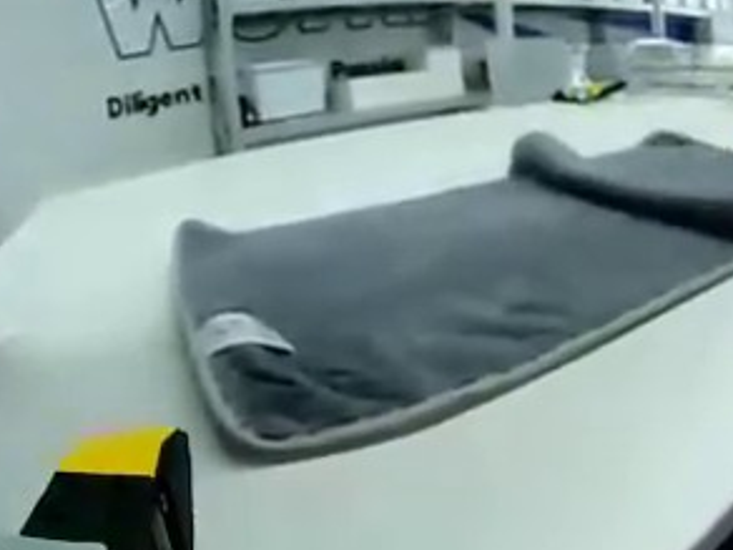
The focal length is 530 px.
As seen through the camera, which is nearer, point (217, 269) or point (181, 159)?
point (217, 269)

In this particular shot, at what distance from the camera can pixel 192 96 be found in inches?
103.79

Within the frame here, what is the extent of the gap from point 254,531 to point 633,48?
1.546m

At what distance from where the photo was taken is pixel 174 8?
8.037ft

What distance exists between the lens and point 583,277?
314mm

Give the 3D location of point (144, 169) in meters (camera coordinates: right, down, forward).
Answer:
(-1.207, -0.509, 2.635)

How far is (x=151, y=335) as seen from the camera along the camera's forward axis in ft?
1.119

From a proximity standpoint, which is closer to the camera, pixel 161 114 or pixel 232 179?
pixel 232 179

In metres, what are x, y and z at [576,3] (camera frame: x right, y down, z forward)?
(1.238, -1.668, 2.782)

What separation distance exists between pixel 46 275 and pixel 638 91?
1492 millimetres

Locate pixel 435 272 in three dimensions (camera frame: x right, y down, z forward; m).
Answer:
(0.046, -0.002, 0.358)

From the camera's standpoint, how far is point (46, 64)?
2221 mm

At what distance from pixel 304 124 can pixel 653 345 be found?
7.769ft

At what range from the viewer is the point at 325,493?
0.191 m

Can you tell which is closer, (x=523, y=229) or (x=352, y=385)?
(x=352, y=385)

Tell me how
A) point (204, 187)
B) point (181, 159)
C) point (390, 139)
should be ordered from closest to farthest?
point (204, 187)
point (390, 139)
point (181, 159)

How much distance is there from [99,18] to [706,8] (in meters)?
4.522

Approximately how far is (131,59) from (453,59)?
178.0 centimetres

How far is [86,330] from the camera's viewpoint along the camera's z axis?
0.359m

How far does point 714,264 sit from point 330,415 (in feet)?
0.841

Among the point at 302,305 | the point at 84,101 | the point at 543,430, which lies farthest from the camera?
the point at 84,101

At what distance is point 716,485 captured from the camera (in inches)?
5.77

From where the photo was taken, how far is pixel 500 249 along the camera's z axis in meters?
0.379
